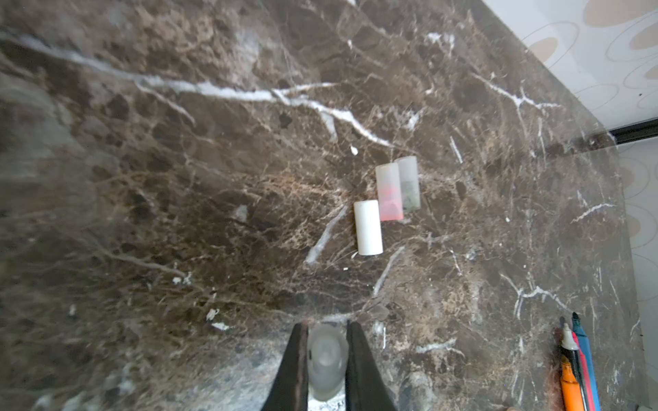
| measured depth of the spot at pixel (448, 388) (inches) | 7.0 |
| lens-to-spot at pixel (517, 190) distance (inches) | 10.5 |
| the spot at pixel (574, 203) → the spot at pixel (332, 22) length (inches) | 17.6 |
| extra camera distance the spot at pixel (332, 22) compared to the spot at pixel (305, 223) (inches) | 1.0 |
